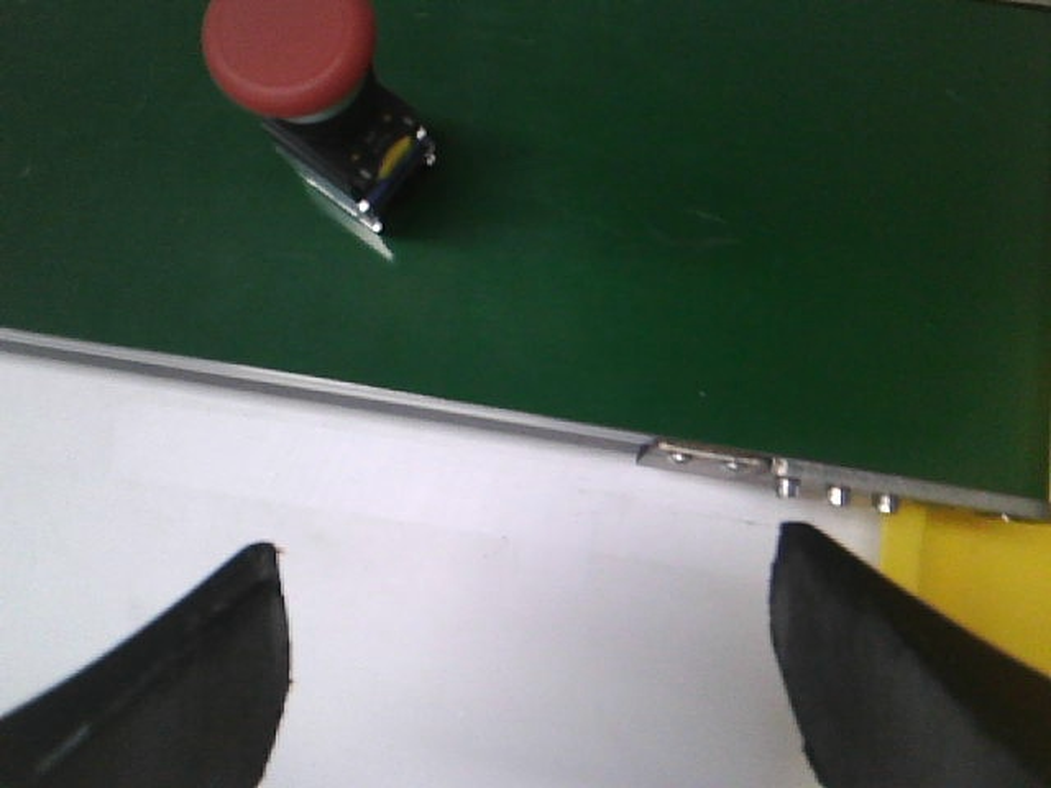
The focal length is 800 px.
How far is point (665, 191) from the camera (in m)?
0.24
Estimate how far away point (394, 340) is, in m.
0.24
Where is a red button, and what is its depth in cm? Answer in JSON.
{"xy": [286, 58], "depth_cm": 16.6}
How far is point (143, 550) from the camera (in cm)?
30.3
